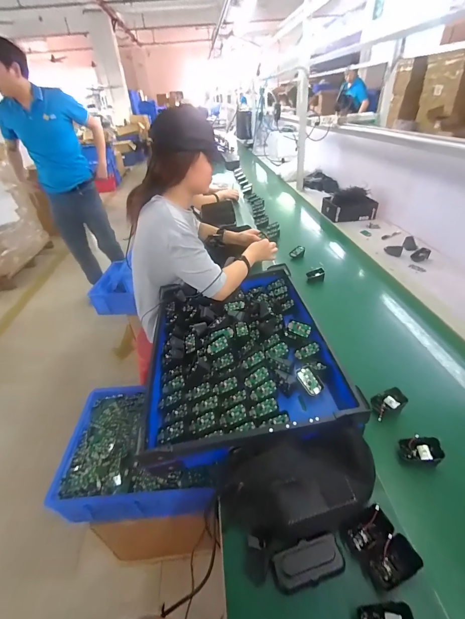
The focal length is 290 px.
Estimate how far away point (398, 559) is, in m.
0.406
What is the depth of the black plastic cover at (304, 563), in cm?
44.6
